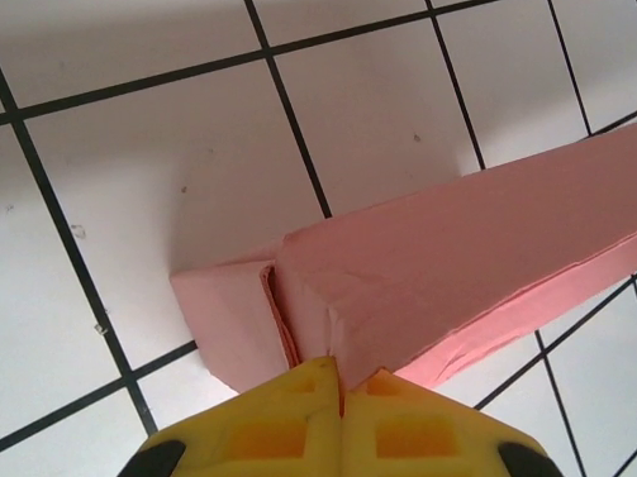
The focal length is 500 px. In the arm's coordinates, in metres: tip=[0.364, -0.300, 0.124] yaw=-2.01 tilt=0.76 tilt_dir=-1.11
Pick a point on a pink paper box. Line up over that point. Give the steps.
Pink paper box: pixel (414, 285)
Where the gripper would land: (243, 348)
Offset right in the picture ≈ 0.013 m
Offset up in the picture ≈ 0.019 m
Picture right, in the arm's axes = (cos(yaw), sin(yaw)) = (cos(-2.01), sin(-2.01)) = (-0.425, -0.905)
Picture up, in the arm's axes = (-sin(yaw), cos(yaw)) = (0.905, -0.425)
Move = offset right × picture right + offset up × picture up = 0.013 × (-0.425, -0.905) + 0.019 × (0.905, -0.425) = (0.012, -0.020) m
Target = tip + move = (0.364, -0.300) + (0.012, -0.020) = (0.376, -0.320) m
Distance to move = √(0.012² + (-0.020)²) = 0.023 m
Lined up before moving (within 0.02 m)? 0.023 ≥ 0.02, so no
